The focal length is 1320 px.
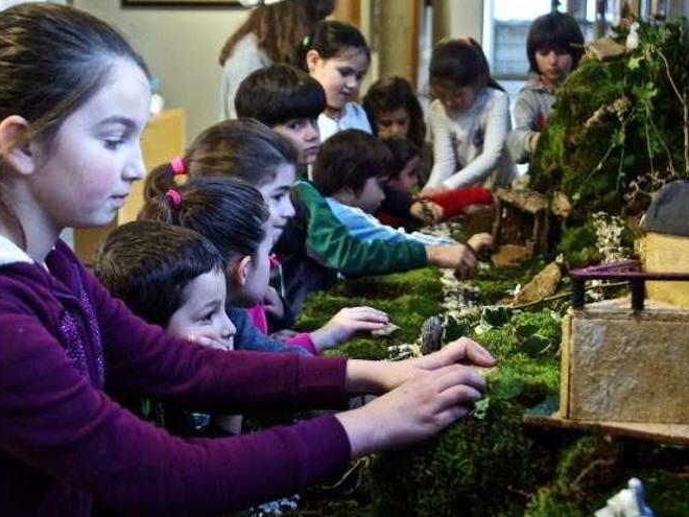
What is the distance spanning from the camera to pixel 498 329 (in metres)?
2.41

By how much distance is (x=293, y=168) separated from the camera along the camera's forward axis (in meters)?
3.22

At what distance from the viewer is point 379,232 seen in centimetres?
378

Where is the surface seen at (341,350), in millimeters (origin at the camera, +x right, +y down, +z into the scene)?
(-5, 183, 2639)

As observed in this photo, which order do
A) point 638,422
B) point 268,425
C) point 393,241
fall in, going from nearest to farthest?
point 638,422 → point 268,425 → point 393,241

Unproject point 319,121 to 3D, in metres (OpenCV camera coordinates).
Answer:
(-0.09, -0.51, 4.93)

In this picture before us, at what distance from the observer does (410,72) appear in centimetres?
874

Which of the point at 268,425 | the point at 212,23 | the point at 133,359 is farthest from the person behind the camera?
the point at 212,23

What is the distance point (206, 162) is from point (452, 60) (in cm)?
284

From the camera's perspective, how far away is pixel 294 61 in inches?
210

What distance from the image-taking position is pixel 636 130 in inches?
137

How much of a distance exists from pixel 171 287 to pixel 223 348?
14cm

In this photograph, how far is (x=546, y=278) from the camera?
300cm

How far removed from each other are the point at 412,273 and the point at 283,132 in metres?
0.67

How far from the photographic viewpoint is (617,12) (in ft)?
18.0

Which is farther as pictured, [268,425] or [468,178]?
[468,178]

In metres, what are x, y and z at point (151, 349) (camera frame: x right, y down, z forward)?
(-0.29, 0.14, 2.00)

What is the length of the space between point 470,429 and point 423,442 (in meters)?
0.07

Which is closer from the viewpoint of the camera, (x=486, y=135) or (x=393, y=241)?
(x=393, y=241)

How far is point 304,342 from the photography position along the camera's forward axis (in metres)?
2.71

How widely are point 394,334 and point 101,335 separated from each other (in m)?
0.98

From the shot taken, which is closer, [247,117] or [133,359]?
[133,359]

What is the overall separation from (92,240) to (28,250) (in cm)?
588
